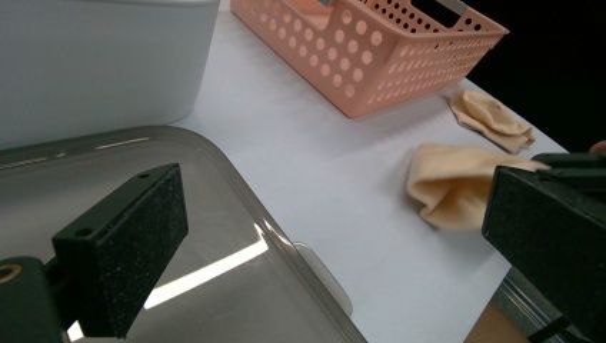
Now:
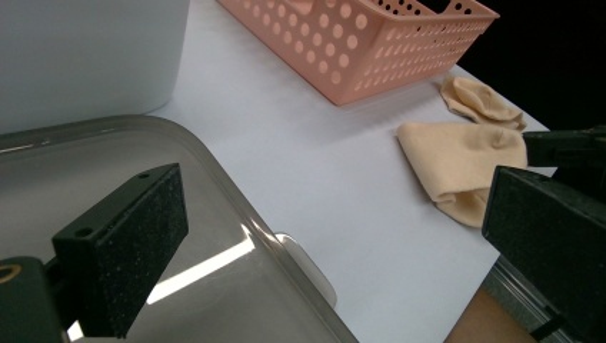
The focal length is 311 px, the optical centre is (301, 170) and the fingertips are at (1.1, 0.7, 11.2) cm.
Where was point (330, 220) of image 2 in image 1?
[343, 228]
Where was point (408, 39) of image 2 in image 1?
[420, 55]
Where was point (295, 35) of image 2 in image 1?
[310, 49]
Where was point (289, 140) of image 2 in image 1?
[304, 150]
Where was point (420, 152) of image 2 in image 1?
[431, 166]
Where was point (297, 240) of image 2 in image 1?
[312, 248]
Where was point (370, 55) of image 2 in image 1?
[384, 70]
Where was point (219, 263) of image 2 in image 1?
[231, 264]
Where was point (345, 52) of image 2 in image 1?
[359, 66]
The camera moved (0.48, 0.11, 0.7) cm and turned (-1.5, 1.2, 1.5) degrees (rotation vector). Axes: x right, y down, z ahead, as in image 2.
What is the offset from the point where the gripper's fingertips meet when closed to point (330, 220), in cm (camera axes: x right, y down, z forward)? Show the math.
Same point in image 1: (343, 228)
Lens distortion: small
Corrected for the turn = (343, 228) rotated by (1.5, -1.2, -1.5) degrees = (338, 218)
Shift in x = 338 - 330 = 8 px, too small to triangulate
Estimated depth: about 17.7 cm
Right of the camera = (x - centre x) * depth / focal length = (330 - 301) * 17.7 / 311 = 1.7 cm
Down from the camera = (y - centre y) * depth / focal length = (220 - 170) * 17.7 / 311 = 2.8 cm
From the fingertips = (right, down, depth) - fingertips = (1.7, 2.8, 17.7) - (1.1, 0.7, 11.2) = (0.6, 2.1, 6.5) cm
Between the fingers? no
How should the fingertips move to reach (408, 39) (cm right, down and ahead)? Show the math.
Same point in image 1: (420, 55)
Lens distortion: small
Corrected for the turn = (420, 55) rotated by (1.5, -1.2, -1.5) degrees = (411, 44)
Shift in y = 44 - 39 = 5 px, too small to triangulate
Estimated depth: about 25.5 cm
Right of the camera: about 8.8 cm
Down from the camera: about -10.9 cm
From the fingertips = (right, down, depth) - fingertips = (8.8, -10.9, 25.5) - (1.1, 0.7, 11.2) = (7.7, -11.6, 14.3) cm
Between the fingers? no
